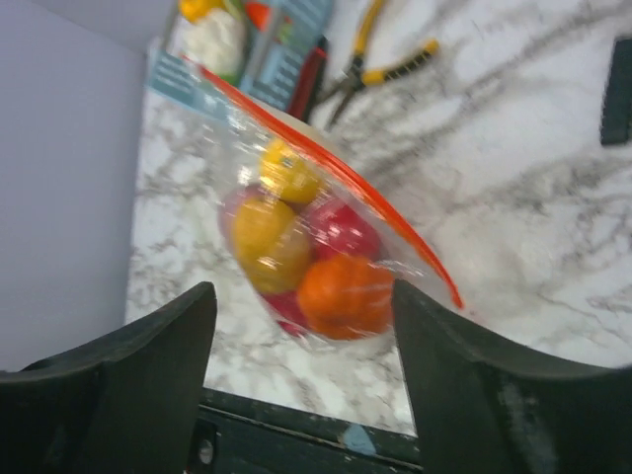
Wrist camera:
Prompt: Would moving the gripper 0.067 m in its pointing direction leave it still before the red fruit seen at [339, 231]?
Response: Yes

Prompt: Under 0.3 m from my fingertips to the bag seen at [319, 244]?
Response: Yes

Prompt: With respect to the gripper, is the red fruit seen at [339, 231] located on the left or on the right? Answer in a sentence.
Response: To bring the tool in line with the red fruit seen at [339, 231], nudge it right.

